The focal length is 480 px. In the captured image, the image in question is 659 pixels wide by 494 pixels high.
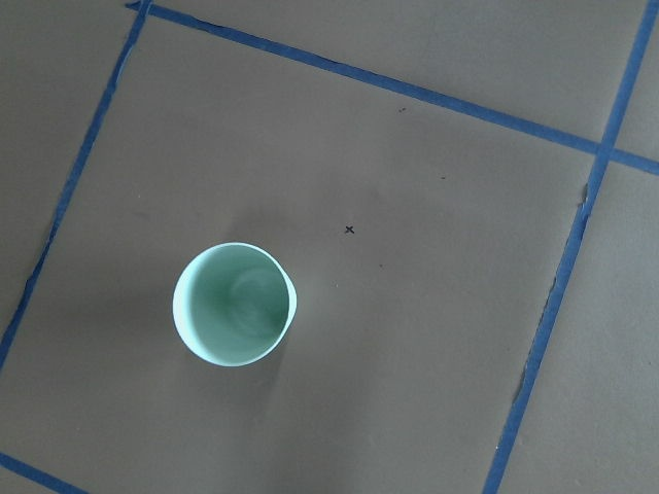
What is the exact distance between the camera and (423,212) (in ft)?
1.230

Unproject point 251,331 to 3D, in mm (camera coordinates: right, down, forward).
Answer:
(-62, 68, 372)

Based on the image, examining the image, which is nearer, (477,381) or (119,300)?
(477,381)

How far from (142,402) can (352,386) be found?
0.168 m

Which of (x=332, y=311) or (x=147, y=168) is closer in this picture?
(x=332, y=311)

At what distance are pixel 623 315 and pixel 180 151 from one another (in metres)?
0.370

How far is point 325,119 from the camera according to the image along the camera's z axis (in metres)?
0.389

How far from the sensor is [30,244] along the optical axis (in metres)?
0.401

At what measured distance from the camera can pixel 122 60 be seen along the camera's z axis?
410 millimetres

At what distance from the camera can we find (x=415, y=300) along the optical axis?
0.369 metres

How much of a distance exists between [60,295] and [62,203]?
78 millimetres

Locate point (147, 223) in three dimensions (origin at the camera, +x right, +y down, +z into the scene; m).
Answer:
(-0.151, -0.018, 0.393)

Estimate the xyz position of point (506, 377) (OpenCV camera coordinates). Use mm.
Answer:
(132, 99, 357)

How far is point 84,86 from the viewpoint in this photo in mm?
410

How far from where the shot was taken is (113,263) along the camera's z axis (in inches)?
15.44

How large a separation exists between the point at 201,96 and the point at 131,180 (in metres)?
0.092

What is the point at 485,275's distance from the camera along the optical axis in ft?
1.202

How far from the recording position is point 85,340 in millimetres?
388

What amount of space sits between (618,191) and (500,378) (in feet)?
0.552

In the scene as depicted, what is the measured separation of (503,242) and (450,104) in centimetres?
11.7
